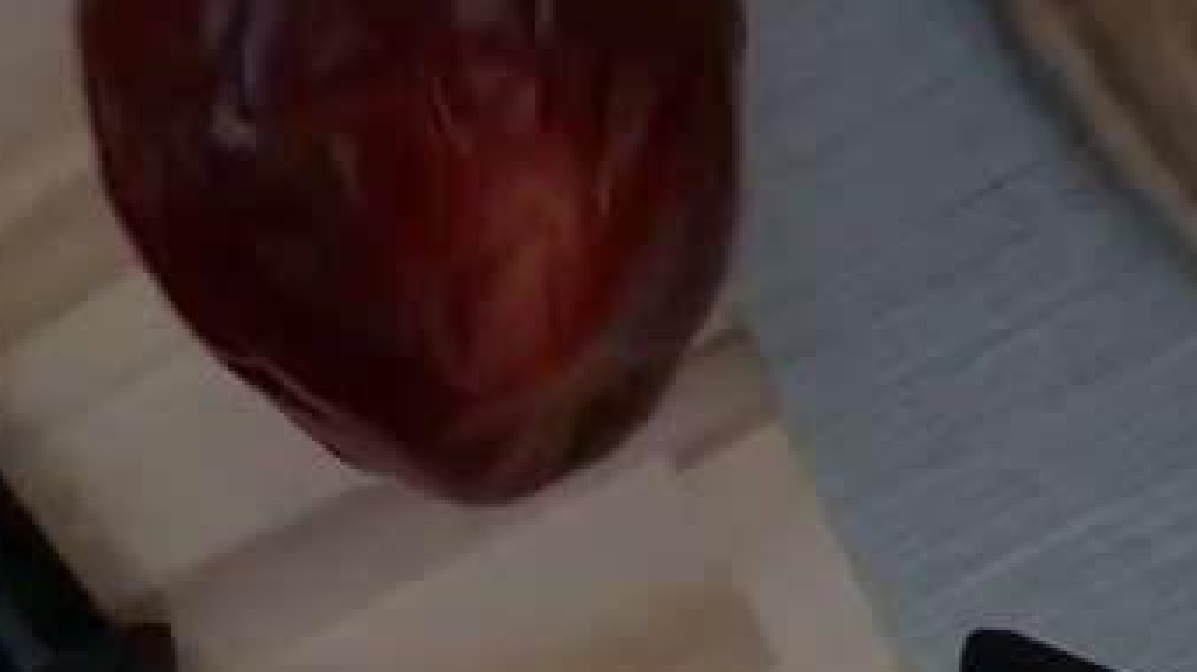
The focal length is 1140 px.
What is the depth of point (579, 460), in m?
0.141
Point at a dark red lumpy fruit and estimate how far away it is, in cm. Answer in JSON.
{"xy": [414, 40], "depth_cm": 10.2}
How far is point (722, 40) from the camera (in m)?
0.122
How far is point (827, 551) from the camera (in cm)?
19.7
